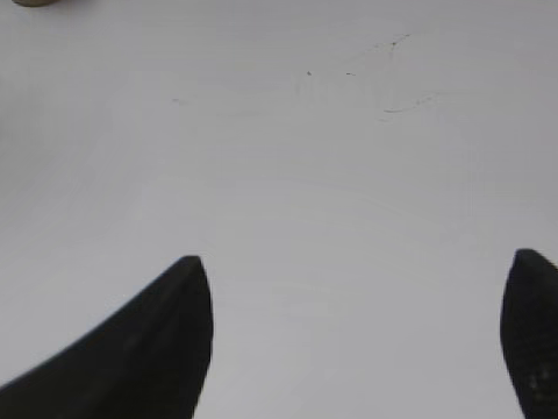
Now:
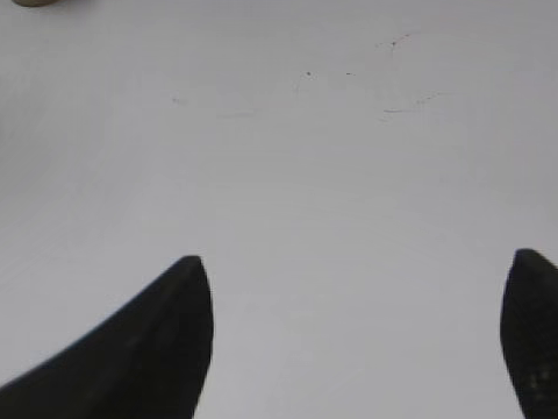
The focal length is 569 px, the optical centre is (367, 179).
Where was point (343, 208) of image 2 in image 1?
[343, 209]
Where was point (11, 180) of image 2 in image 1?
[11, 181]
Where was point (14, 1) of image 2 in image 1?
[14, 1]
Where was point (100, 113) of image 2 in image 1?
[100, 113]
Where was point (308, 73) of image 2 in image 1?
[309, 74]
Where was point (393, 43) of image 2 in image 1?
[393, 44]
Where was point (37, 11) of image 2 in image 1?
[38, 11]
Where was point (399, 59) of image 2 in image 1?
[399, 60]
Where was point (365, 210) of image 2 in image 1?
[366, 211]
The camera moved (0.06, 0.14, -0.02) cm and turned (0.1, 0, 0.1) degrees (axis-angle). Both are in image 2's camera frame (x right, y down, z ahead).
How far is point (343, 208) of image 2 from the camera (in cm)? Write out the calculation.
Match in image 1: (343, 209)
Lens distortion: small
Corrected for the turn = (343, 209) rotated by (-0.1, 0, -0.1) degrees = (343, 210)
Parallax in y = 210 - 208 = 2 px, too small to triangulate
Estimated depth ≈ 38.9 cm
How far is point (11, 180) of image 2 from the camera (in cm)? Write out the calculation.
Match in image 1: (11, 181)
Lens distortion: small
Corrected for the turn = (11, 181) rotated by (-0.1, 0, -0.1) degrees = (11, 183)
Parallax in y = 183 - 180 = 3 px, too small to triangulate
Estimated depth ≈ 38.8 cm
